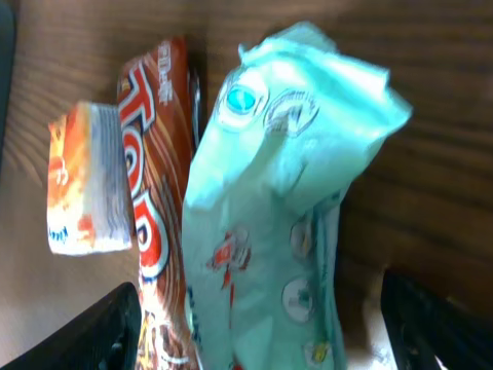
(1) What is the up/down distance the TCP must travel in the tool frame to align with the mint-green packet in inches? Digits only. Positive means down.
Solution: -2.2
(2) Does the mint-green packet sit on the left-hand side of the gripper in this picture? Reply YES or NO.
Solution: NO.
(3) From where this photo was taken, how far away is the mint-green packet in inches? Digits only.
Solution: 2.6
